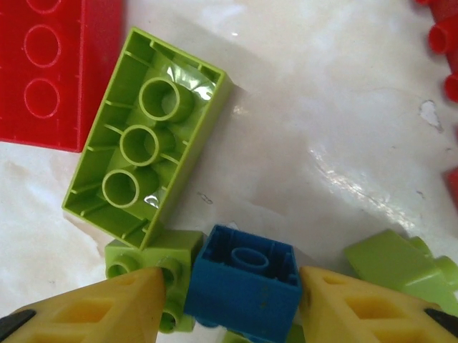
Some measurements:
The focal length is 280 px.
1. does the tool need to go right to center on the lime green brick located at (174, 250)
no
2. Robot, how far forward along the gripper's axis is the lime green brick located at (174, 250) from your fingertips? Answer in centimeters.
Approximately 0.8 cm.
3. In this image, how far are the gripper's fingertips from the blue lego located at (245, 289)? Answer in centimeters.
Distance is 1.3 cm.
